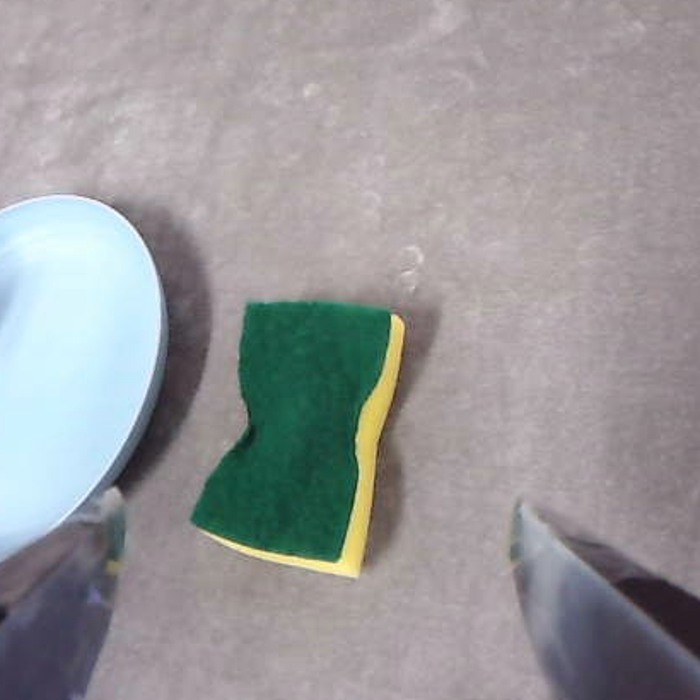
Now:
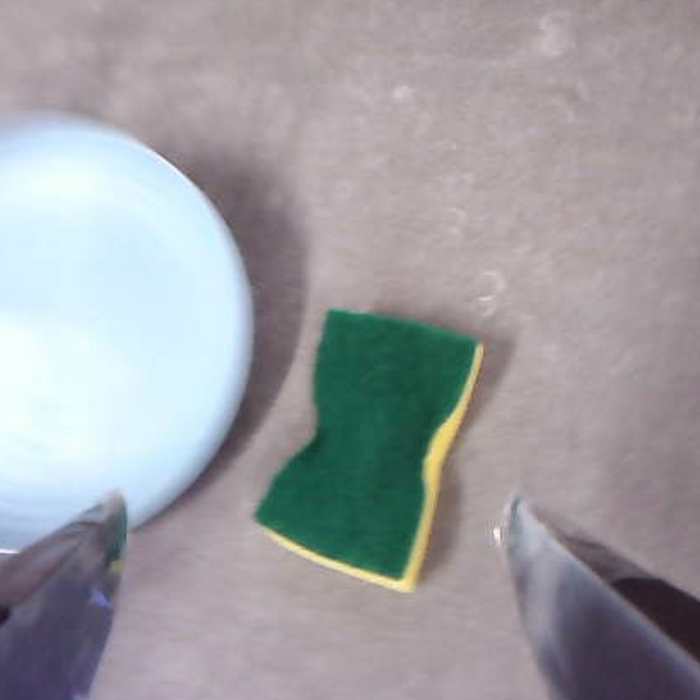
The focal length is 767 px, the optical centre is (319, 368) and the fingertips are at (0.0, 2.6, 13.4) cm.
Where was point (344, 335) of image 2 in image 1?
[262, 324]
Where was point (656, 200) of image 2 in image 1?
[561, 151]
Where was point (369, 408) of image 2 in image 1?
[292, 393]
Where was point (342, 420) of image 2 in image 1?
[267, 409]
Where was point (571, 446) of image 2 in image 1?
[504, 406]
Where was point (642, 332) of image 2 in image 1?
[564, 282]
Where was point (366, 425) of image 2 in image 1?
[291, 410]
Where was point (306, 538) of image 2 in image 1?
[241, 532]
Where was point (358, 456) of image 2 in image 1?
[285, 442]
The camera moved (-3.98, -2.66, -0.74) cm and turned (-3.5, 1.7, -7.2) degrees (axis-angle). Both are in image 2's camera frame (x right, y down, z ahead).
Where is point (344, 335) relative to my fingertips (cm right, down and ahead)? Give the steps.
Same point in image 1: (262, 324)
Lens distortion: small
Corrected for the turn = (262, 324) rotated by (3.5, -1.7, 7.2) degrees = (248, 268)
Parallax in x = 248 - 344 = -96 px
Pixels from centre = 248 - 319 = -71 px
Depth = (focal length · move right - pixels from centre · move ahead) / parallax = (767 · (-3.98) - (-71) · (-0.74)) / (-96) = (-3052.66 - 52.54) / (-96) = -3105.2 / (-96) = 32.3 cm
Right of the camera = (x - centre x) · depth / focal length = (344 - 319) · 32.3 / 767 = 1.1 cm
Down from the camera = (y - centre y) · depth / focal length = (335 - 368) · 32.3 / 767 = -1.4 cm
From the fingertips = (right, down, depth) - fingertips = (1.1, -1.4, 32.3) - (0.0, 2.6, 13.4) = (1.1, -4.0, 18.9) cm
Between the fingers? no
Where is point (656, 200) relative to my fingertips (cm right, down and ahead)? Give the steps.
Same point in image 1: (561, 151)
Lens distortion: small
Corrected for the turn = (561, 151) rotated by (3.5, -1.7, 7.2) degrees = (569, 133)
Parallax in x = 569 - 656 = -87 px
Pixels from centre = 569 - 319 = 250 px
Depth = (focal length · move right - pixels from centre · move ahead) / parallax = (767 · (-3.98) - 250 · (-0.74)) / (-87) = (-3052.66 - (-185)) / (-87) = -2867.66 / (-87) = 33.0 cm
Right of the camera ≈ 14.3 cm
Down from the camera ≈ -7.1 cm
From the fingertips = (right, down, depth) - fingertips = (14.3, -7.1, 33.0) - (0.0, 2.6, 13.4) = (14.3, -9.7, 19.6) cm
Between the fingers? no
